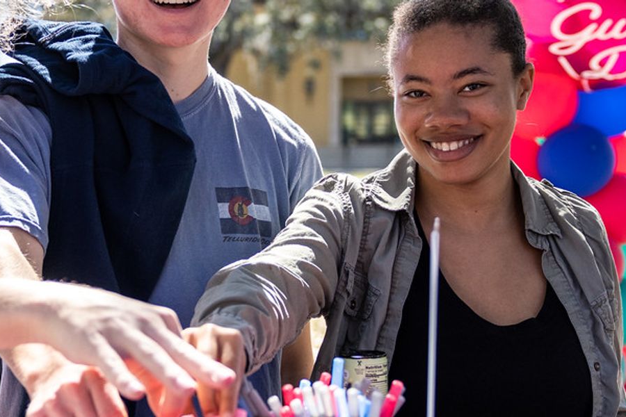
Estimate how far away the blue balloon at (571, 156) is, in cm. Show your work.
Edges: (536, 160), (614, 160)
True size ≈ 24.5 cm
Size in pixels = 614 − 536 = 78 px
Focal length ≈ 1270 px
Depth = focal length × true size / size in pixels = 1270 × 24.5 / 78 = 398.9 cm
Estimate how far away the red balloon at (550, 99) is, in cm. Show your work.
Edges: (538, 68), (538, 136)
True size ≈ 21.4 cm
Size in pixels = 136 − 68 = 68 px
Depth = focal length × true size / size in pixels = 1270 × 21.4 / 68 = 399.7 cm
